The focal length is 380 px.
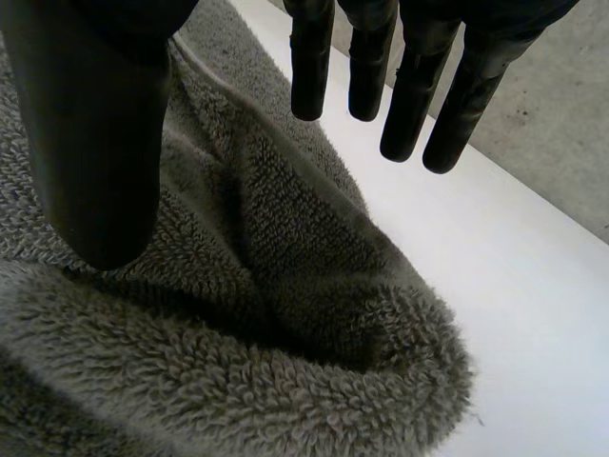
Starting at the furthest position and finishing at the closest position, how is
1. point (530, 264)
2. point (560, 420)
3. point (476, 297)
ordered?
point (530, 264), point (476, 297), point (560, 420)

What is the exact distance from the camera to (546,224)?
1.589 feet

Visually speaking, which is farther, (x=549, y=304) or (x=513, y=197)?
(x=513, y=197)

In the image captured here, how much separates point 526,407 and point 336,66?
1.585 feet

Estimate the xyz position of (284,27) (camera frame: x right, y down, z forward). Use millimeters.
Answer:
(-27, -308, 579)

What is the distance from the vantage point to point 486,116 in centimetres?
55.2

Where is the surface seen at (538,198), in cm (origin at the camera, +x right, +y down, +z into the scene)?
(34.1, -3.9, 53.6)

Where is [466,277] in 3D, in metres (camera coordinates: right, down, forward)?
(0.147, 0.046, 0.331)

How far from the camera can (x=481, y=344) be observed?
283 millimetres

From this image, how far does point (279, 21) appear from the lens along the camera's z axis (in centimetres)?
59.0

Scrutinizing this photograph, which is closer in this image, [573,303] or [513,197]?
[573,303]

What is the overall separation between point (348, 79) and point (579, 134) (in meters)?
0.32

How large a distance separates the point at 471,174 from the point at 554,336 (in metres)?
0.23

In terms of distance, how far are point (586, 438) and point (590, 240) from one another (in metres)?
0.35

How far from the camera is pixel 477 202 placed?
440 mm

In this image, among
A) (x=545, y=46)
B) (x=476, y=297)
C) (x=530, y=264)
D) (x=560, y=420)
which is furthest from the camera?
(x=545, y=46)

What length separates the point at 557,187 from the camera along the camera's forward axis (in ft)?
1.76

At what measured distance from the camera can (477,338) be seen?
0.935 feet

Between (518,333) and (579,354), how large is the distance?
6.4 cm

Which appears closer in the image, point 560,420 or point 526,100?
point 560,420

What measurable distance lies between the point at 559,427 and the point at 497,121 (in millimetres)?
428

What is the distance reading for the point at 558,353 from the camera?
0.31 metres

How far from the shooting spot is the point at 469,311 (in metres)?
0.30
